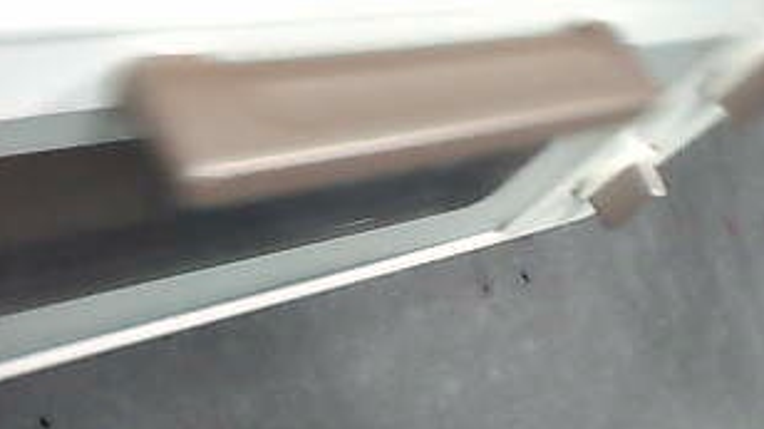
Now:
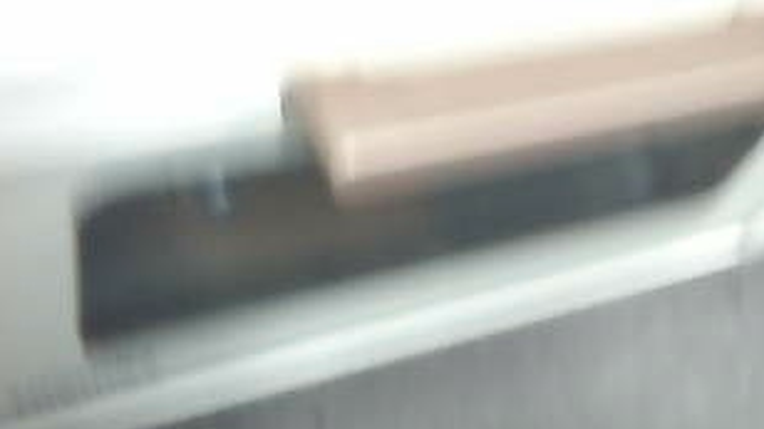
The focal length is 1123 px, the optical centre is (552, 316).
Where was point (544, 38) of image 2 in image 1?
[393, 28]
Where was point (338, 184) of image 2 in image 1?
[181, 178]
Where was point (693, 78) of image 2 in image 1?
[535, 82]
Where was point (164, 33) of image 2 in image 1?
out of view
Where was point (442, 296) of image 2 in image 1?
[211, 279]
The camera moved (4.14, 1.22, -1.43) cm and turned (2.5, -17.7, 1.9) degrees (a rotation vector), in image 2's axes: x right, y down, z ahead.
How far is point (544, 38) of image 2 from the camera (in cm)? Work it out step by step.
Same point in image 1: (393, 28)
Lens distortion: small
Corrected for the turn = (393, 28) rotated by (-2.5, 17.7, -1.9) degrees = (734, 79)
Shift in x = 734 - 544 = 190 px
Pixels from centre = 734 - 552 = 182 px
Depth = (focal length * move right - pixels from centre * move ahead) / shift = (1123 * 4.14 - 182 * (-1.43)) / 190 = (4649.22 - (-260.26)) / 190 = 4909.48 / 190 = 25.8 cm
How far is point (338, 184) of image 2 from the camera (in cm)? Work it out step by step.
Same point in image 1: (181, 178)
Lens distortion: small
Corrected for the turn = (181, 178) rotated by (-2.5, 17.7, -1.9) degrees = (538, 240)
Shift in x = 538 - 338 = 200 px
Pixels from centre = 538 - 552 = -14 px
Depth = (focal length * move right - pixels from centre * move ahead) / shift = (1123 * 4.14 - (-14) * (-1.43)) / 200 = (4649.22 - 20.02) / 200 = 4629.2 / 200 = 23.1 cm
